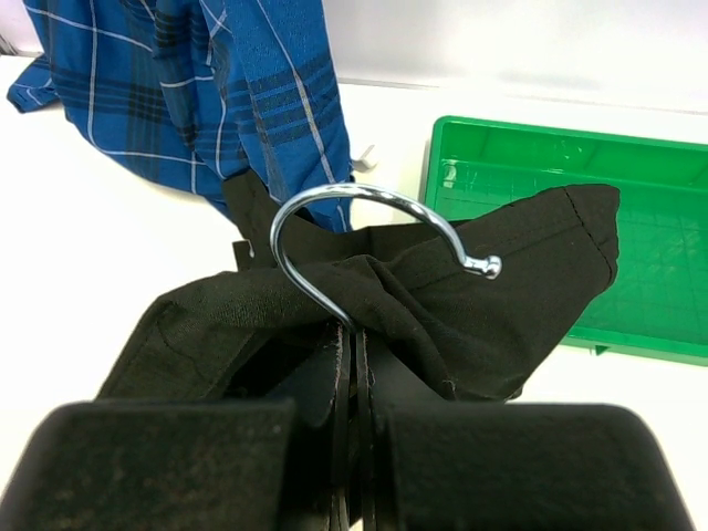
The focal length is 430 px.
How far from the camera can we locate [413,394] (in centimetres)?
8.2

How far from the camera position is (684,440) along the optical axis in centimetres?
39.7

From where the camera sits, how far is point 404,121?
0.59m

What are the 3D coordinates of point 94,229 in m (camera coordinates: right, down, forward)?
(-0.314, -0.049, 0.511)

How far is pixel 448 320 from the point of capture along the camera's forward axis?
6.55 inches

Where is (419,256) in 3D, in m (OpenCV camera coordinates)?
(0.023, -0.005, 0.164)

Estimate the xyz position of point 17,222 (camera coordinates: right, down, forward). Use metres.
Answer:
(-0.414, -0.058, 0.519)

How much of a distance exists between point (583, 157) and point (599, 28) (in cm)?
16.2

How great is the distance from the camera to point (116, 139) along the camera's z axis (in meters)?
0.47

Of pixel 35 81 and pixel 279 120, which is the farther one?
pixel 35 81

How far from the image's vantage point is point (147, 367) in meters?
0.16

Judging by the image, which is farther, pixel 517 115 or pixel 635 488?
pixel 517 115

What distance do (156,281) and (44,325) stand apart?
0.12 metres

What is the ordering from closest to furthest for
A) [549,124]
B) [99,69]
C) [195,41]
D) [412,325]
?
[412,325], [195,41], [99,69], [549,124]

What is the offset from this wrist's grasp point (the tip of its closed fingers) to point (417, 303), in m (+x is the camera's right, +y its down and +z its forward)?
(0.023, -0.007, 0.008)

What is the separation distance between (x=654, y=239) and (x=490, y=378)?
17.31 inches

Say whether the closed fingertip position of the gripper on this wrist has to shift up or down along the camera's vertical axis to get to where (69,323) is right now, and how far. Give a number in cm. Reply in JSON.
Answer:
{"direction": "down", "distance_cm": 3.7}

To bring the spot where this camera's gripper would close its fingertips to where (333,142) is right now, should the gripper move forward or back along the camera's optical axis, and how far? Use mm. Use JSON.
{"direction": "forward", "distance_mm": 136}

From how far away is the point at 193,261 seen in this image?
48.9cm

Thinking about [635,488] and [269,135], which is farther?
[269,135]

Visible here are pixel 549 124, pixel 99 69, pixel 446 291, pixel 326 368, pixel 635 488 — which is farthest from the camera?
pixel 549 124

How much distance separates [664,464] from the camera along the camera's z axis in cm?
3.2

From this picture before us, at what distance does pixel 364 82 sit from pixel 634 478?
66.5 cm

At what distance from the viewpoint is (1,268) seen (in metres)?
0.49

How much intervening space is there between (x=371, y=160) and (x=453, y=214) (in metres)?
0.12

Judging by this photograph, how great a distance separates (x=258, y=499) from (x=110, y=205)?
587mm

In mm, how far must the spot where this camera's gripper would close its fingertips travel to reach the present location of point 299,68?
175
